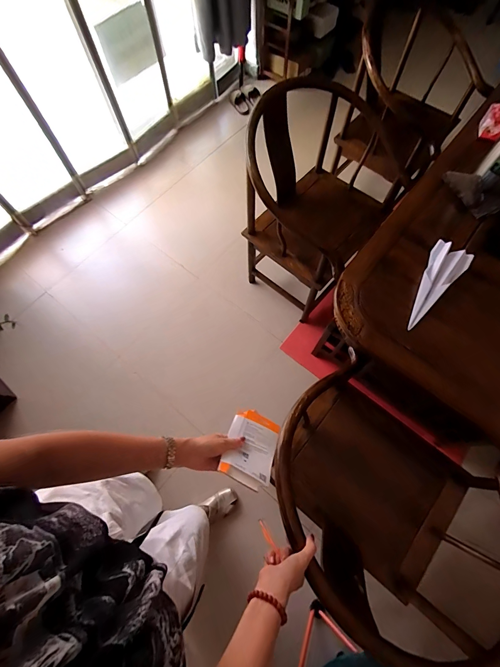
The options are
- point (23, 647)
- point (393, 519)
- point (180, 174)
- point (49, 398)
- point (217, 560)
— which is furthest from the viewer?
point (180, 174)

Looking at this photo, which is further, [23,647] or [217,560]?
[217,560]

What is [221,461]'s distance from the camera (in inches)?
23.07

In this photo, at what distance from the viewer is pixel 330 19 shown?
6.755ft

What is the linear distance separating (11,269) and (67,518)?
2.066 metres

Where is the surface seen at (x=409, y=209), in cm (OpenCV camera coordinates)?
(51.0, -39.8, 98.8)

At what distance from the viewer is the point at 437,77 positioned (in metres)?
1.571

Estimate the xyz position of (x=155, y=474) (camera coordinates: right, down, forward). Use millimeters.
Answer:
(-416, 623, 1361)

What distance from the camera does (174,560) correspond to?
0.640 metres

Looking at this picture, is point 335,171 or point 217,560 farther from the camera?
point 335,171

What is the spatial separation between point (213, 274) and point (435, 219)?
114.6 cm

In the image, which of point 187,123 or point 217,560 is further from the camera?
point 187,123

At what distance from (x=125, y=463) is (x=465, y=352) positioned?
89.6 cm

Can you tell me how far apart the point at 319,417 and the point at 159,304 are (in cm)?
120.4

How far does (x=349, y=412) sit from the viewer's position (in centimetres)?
109.7

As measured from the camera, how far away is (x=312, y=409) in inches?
42.56

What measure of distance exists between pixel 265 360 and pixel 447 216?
99.4 centimetres

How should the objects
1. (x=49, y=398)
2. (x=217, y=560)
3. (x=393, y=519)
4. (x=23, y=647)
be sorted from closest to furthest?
(x=23, y=647) → (x=393, y=519) → (x=217, y=560) → (x=49, y=398)

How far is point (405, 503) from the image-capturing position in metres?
1.003

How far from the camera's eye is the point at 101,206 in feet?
6.790

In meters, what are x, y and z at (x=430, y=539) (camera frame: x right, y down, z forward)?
(0.557, 0.634, 0.951)

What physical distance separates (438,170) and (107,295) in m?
1.754

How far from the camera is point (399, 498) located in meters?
1.014
